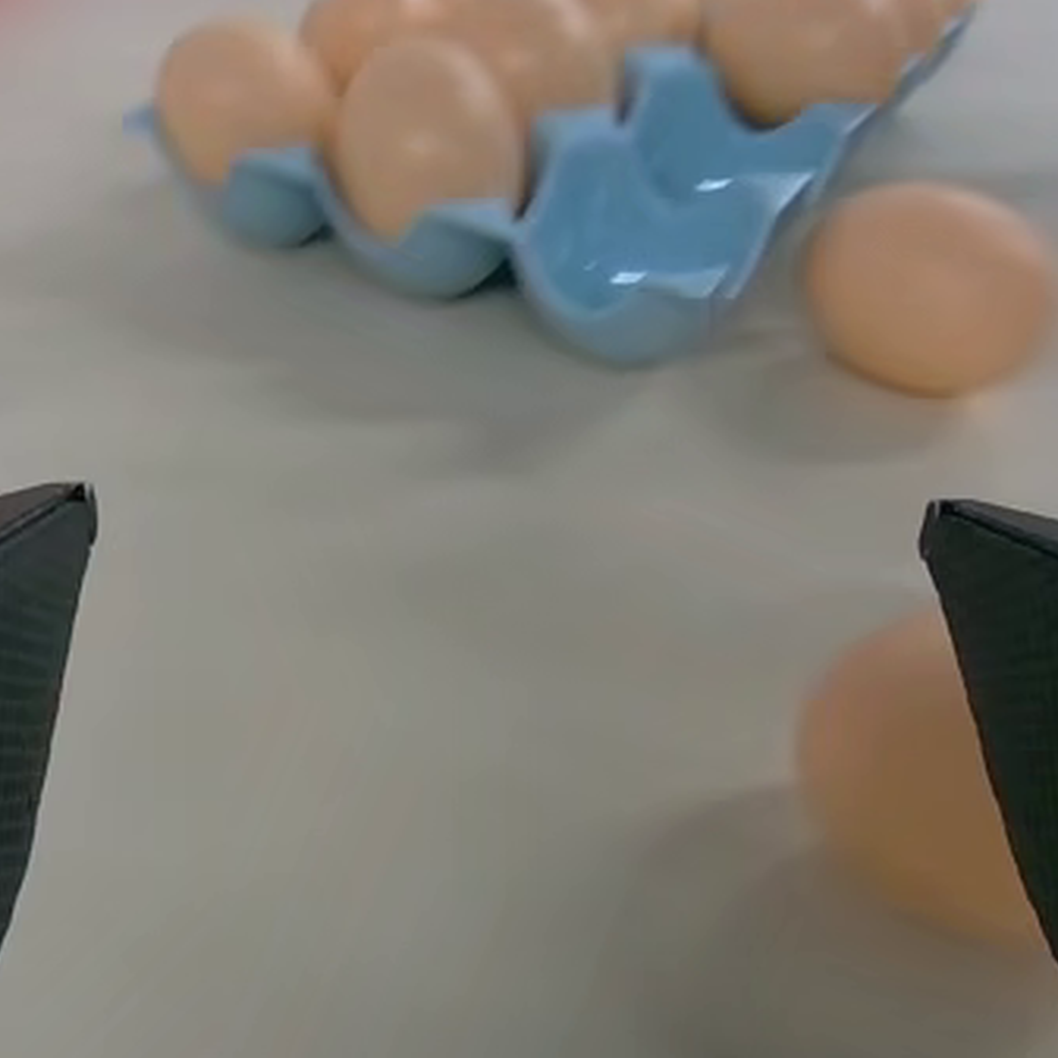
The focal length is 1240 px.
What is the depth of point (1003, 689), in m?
0.089
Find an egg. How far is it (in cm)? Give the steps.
Pixel: (240, 89)
Endpoints: (161, 124), (318, 60)
Apparent size = √((318 - 161)² + (124 - 60)²) = 170 px
True size ≈ 3.7 cm
Distance from the camera = focal length · true size / apparent size = 1240 · 3.7 / 170 = 27.0 cm
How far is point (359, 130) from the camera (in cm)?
24.8
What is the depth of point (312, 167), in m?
0.252
